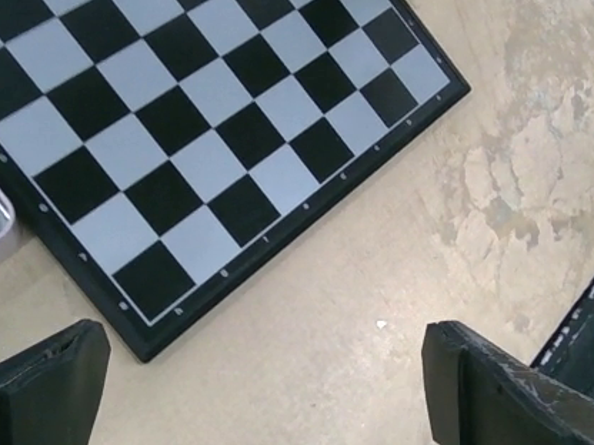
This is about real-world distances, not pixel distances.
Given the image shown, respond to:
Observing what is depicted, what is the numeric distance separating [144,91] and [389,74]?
0.16 metres

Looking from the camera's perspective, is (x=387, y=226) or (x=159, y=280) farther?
(x=387, y=226)

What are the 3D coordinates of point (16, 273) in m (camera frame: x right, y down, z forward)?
(-0.143, 0.026, 0.313)

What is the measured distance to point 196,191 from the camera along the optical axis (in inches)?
13.29

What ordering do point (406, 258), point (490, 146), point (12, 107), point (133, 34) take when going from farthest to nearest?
1. point (490, 146)
2. point (406, 258)
3. point (133, 34)
4. point (12, 107)

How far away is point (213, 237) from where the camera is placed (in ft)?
1.10

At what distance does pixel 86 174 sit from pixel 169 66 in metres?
0.08

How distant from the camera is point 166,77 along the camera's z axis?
345mm

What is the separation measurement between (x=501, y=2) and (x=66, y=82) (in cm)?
33.1

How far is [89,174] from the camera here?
1.047 feet

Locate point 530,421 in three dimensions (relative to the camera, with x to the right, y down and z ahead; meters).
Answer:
(0.034, 0.029, 0.087)

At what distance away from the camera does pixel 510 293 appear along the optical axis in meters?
0.42

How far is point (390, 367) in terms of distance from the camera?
37.5cm

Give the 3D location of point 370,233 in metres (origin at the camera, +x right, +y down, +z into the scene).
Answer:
(0.047, 0.007, 0.390)

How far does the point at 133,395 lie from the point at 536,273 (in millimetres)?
282

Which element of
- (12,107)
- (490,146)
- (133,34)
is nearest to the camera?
(12,107)

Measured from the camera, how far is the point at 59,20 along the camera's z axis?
1.084 ft

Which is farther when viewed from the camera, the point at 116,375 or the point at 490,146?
the point at 490,146

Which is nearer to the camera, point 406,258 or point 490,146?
point 406,258

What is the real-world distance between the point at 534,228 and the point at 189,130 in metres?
0.26

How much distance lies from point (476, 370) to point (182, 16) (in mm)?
300

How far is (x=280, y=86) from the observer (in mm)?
370

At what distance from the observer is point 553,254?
0.44m
